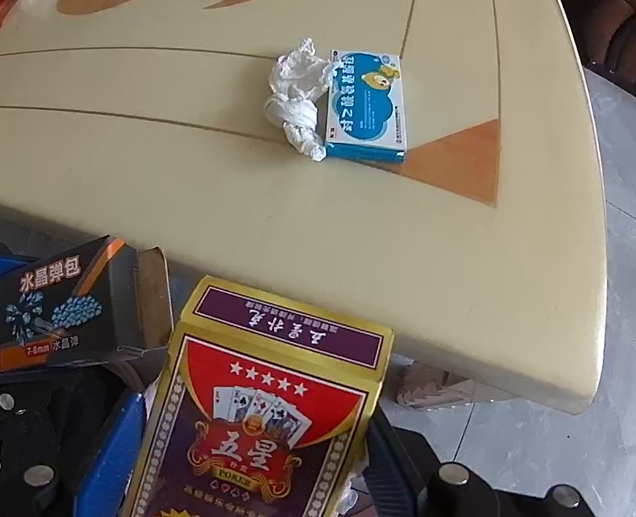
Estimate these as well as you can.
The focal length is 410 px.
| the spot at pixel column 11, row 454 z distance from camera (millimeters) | 107 |
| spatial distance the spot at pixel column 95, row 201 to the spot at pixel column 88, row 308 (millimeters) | 184 |
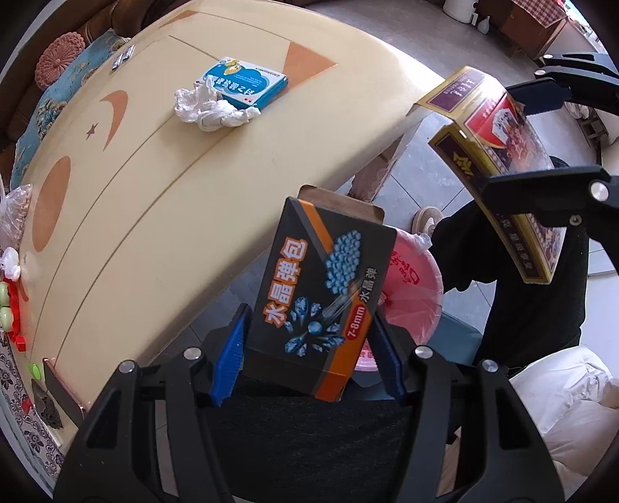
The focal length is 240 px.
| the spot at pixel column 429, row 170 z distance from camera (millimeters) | 690 |
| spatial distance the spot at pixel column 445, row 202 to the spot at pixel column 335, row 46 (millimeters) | 601 |
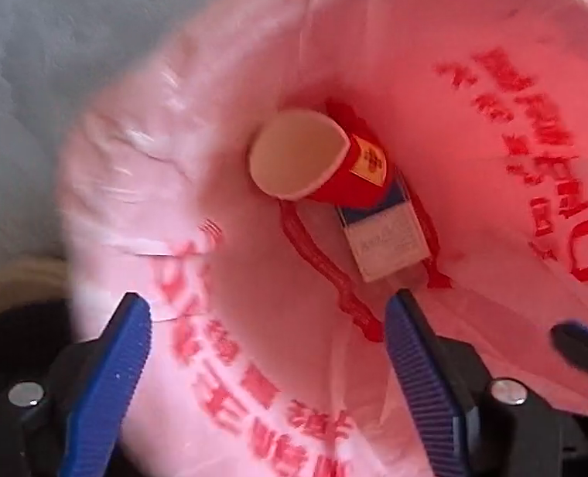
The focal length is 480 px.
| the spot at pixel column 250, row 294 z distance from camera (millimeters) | 298 |
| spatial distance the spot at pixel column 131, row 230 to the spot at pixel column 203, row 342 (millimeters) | 93 |
